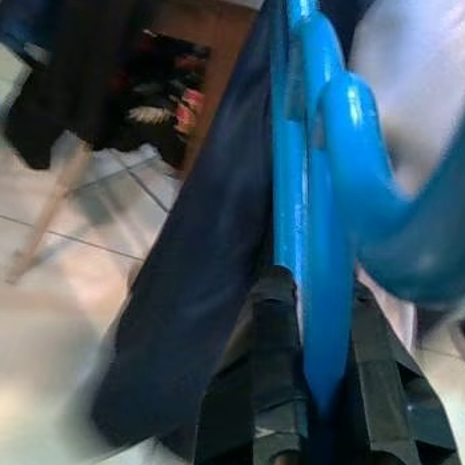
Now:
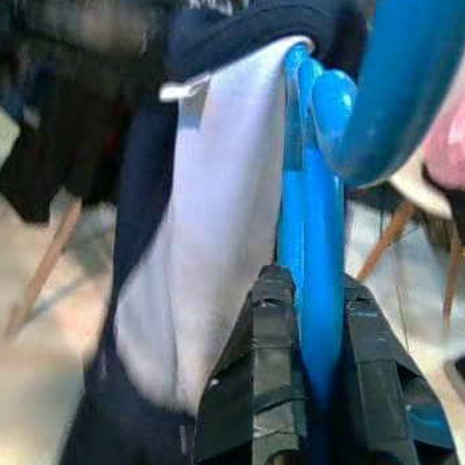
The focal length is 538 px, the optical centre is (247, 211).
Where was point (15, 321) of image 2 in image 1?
[19, 266]
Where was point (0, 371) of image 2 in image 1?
[3, 315]
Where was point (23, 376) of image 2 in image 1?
[26, 321]
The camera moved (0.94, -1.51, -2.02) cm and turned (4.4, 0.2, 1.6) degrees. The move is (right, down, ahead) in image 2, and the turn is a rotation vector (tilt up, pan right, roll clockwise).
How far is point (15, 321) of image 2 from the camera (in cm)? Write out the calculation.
Same point in image 1: (19, 266)
Lens distortion: small
Corrected for the turn = (19, 266) rotated by (-4.4, -0.2, -1.6) degrees = (16, 315)
Parallax in y = 315 − 321 = -6 px, too small to triangulate
Estimated depth ≈ 102.6 cm
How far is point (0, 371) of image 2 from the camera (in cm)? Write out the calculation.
Same point in image 1: (3, 315)
Lens distortion: small
Corrected for the turn = (3, 315) rotated by (-4.4, -0.2, -1.6) degrees = (0, 366)
Parallax in y = 366 − 371 = -5 px, too small to triangulate
Estimated depth ≈ 97.5 cm
